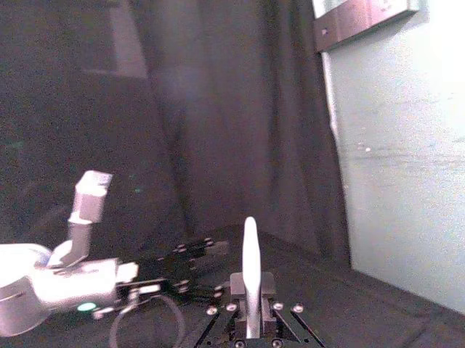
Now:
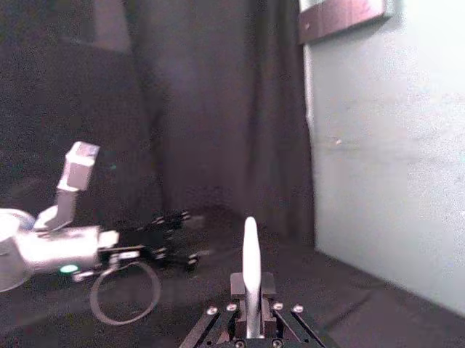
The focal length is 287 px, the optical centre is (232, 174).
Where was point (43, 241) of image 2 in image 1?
[59, 278]
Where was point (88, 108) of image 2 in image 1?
[108, 134]
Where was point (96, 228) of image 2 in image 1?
[114, 260]
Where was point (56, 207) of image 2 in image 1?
[70, 242]
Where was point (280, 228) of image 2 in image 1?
[310, 245]
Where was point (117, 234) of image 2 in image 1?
[136, 266]
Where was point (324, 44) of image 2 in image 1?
[343, 49]
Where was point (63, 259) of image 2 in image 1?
[79, 298]
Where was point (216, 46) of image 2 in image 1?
[231, 62]
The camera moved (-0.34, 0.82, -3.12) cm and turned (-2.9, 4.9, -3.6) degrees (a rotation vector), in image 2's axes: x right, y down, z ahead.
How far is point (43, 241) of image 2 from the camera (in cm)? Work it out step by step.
In image 1: (59, 278)
Lens distortion: small
Corrected for the turn = (59, 278) rotated by (2.9, -4.9, 3.6) degrees = (21, 255)
Disparity in x = 21 - 43 = -22 px
Pixels from centre = 21 - 232 = -211 px
Depth = (focal length * move right - pixels from centre * move ahead) / disparity = (287 * (-0.34) - (-211) * (-3.12)) / (-22) = (-97.58 - 658.32) / (-22) = -755.9 / (-22) = 34.4 cm
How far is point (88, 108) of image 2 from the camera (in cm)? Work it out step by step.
In image 1: (108, 134)
Lens distortion: small
Corrected for the turn = (108, 134) rotated by (2.9, -4.9, 3.6) degrees = (80, 108)
Disparity in x = 80 - 88 = -8 px, too small to triangulate
Estimated depth ≈ 73.6 cm
